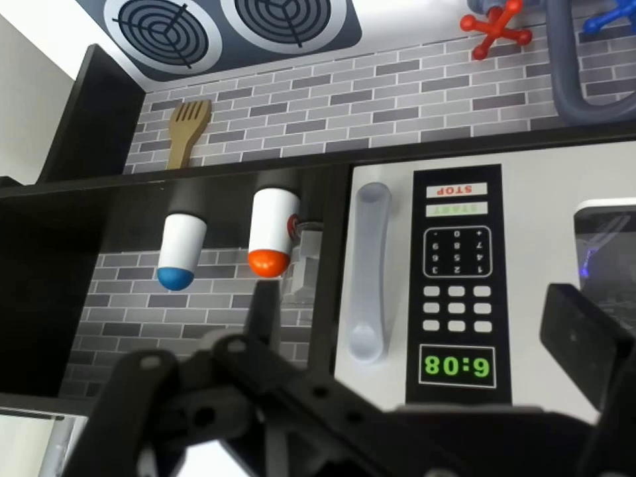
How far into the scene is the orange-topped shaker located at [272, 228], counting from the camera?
32.4 centimetres
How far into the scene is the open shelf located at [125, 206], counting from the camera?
39.1 centimetres
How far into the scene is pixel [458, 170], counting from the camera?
27.2 centimetres
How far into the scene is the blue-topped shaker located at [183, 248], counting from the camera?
38.2 centimetres
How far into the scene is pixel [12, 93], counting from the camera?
76.9 centimetres
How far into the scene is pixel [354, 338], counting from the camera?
23.3 centimetres
